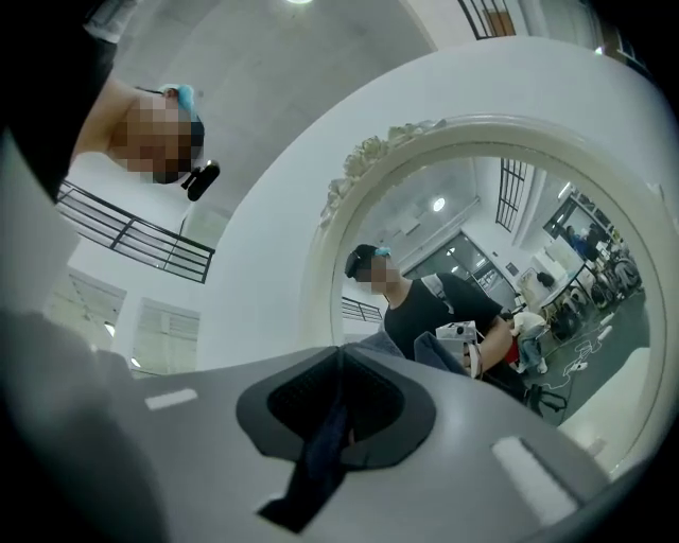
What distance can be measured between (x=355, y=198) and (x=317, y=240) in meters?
0.11

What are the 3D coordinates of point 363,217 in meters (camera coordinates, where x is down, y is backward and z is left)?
(-0.107, -0.326, -0.046)

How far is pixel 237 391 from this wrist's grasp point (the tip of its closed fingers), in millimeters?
68

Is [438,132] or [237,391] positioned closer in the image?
[237,391]

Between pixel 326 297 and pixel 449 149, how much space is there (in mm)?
343

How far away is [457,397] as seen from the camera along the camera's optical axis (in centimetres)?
4.5

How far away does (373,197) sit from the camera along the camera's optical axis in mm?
313

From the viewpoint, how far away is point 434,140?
21.3 cm

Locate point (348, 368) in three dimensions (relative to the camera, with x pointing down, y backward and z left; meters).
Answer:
(0.067, -0.098, -0.005)

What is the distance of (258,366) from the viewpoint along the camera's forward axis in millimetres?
70

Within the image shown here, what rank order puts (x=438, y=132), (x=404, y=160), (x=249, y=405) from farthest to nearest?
(x=404, y=160) > (x=438, y=132) > (x=249, y=405)

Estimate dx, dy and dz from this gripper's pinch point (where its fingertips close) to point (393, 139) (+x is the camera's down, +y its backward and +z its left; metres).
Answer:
(-0.293, -0.137, -0.103)

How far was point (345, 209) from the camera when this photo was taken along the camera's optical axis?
0.960 feet

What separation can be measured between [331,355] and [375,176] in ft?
1.01

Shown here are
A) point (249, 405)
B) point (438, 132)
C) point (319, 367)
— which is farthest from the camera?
point (438, 132)

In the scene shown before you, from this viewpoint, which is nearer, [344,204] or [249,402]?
[249,402]

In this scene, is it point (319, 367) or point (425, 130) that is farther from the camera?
point (425, 130)

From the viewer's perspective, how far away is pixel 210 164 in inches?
8.76

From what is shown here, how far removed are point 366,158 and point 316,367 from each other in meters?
0.33

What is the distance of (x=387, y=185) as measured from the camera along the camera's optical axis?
0.30m

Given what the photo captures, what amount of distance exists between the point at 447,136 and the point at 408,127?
0.07 meters

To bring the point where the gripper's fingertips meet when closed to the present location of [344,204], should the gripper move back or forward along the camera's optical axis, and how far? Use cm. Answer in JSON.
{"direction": "forward", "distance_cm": 18.3}

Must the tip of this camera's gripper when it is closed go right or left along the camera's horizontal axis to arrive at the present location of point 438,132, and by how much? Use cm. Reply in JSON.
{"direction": "right", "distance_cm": 17.1}

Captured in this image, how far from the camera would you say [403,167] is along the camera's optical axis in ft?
0.89

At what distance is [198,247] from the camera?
7.444ft

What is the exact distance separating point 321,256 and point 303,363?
212mm

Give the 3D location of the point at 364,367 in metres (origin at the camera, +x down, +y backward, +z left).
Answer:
(0.055, -0.082, -0.013)
